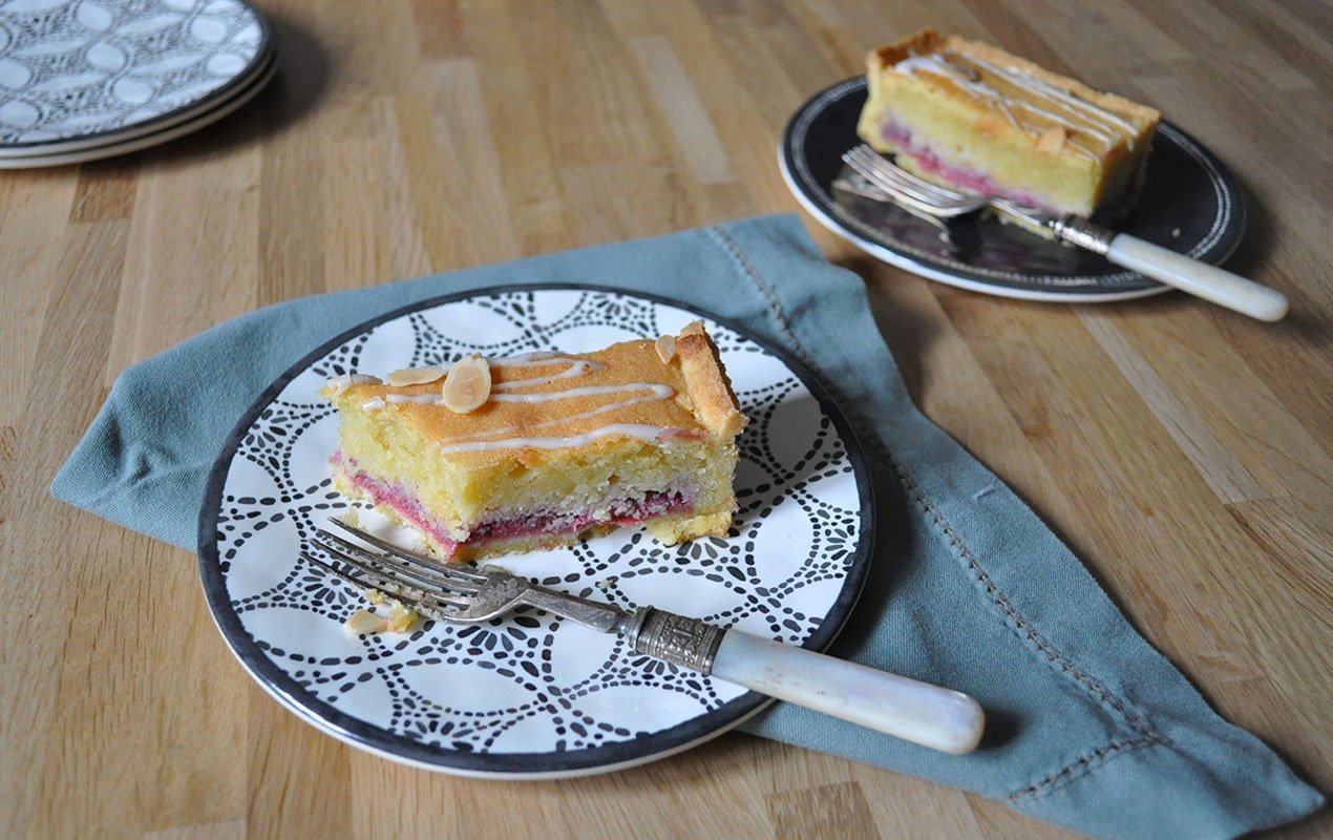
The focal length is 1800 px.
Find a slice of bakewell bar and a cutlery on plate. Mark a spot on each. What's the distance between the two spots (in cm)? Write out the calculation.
Slice of bakewell bar: at (546, 447), depth ≈ 44.4 cm
Cutlery on plate: at (664, 642), depth ≈ 41.6 cm
Gap across the image ≈ 5.3 cm
Depth gap = 44.4 - 41.6 = 2.8 cm
Straight-line distance = sqrt(gap across the image^2 + depth gap^2) = sqrt(5.3^2 + 2.8^2) = 6.0 cm
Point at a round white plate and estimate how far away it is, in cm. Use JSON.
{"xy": [534, 655], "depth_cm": 42.5}
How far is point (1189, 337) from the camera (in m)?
0.56
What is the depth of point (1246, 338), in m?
0.56
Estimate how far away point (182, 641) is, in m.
0.44
